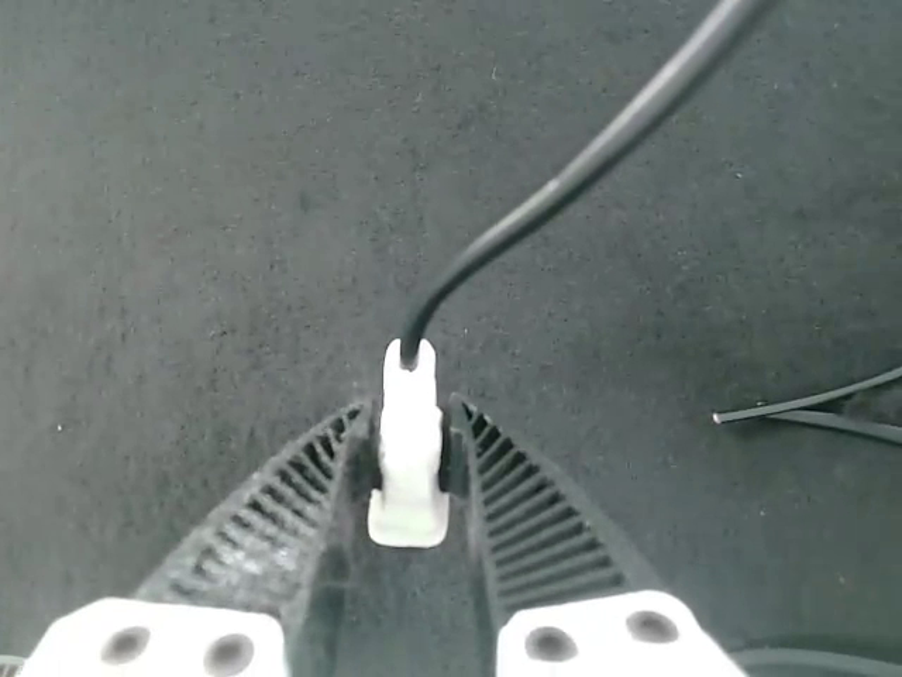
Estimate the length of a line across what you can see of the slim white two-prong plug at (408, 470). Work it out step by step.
Actual span ≈ 3.7 cm
Endpoints: (408, 370), (408, 546)
Apparent span = 546 - 370 = 176 px
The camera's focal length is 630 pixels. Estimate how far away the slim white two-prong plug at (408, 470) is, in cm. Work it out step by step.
Distance from the camera = focal length * actual span / apparent span = 630 * 3.7 / 176 = 13.2 cm
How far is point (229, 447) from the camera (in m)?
0.24
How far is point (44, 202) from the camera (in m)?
0.29
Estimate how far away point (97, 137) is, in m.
0.30
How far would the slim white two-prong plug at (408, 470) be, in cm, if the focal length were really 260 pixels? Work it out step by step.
Distance from the camera = focal length * actual span / apparent span = 260 * 3.7 / 176 = 5.5 cm
